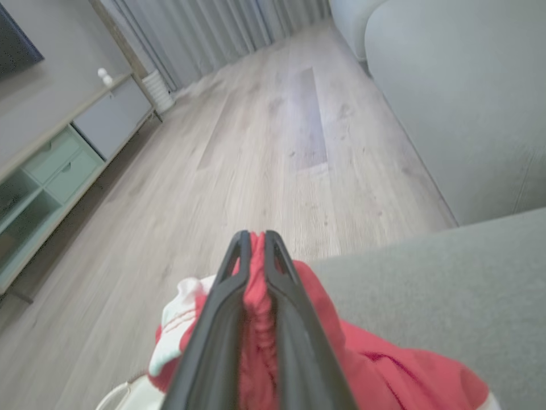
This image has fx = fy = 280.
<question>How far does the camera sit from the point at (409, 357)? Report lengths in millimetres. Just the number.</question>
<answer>198</answer>
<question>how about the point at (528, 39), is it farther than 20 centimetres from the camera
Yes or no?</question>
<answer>yes</answer>
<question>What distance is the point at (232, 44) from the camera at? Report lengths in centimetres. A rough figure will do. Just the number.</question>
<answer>318</answer>
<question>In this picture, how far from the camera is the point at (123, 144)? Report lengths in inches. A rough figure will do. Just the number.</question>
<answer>81</answer>
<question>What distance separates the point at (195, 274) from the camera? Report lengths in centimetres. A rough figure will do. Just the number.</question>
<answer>98</answer>
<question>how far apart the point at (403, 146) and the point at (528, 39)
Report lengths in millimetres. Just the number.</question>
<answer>527</answer>
